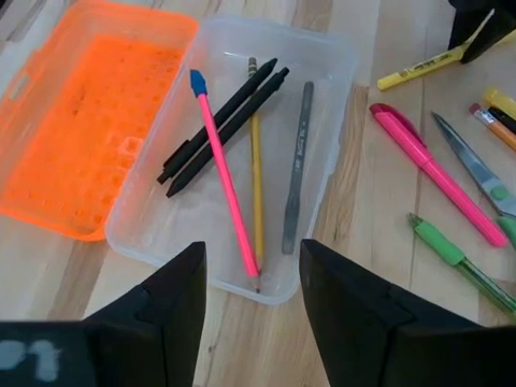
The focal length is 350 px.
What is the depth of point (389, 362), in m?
0.060
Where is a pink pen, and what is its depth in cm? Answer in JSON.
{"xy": [223, 172], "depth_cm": 26.0}
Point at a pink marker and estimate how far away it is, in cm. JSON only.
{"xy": [438, 172], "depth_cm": 25.8}
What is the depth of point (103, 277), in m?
0.260
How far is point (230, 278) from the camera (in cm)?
24.7
